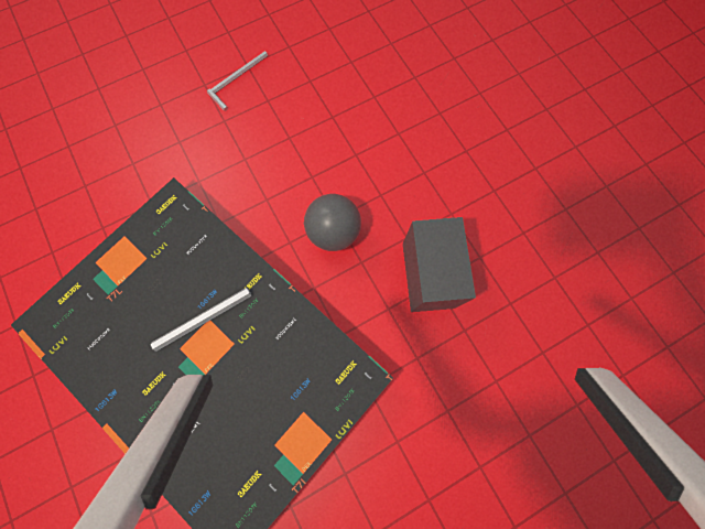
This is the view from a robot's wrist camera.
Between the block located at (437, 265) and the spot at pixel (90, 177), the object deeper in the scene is the spot at pixel (90, 177).
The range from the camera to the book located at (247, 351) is 0.260 m.
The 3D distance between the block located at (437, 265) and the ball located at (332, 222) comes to 0.077 m.
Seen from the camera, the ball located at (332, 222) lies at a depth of 0.264 m.
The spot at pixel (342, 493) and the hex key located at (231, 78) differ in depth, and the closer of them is the spot at pixel (342, 493).
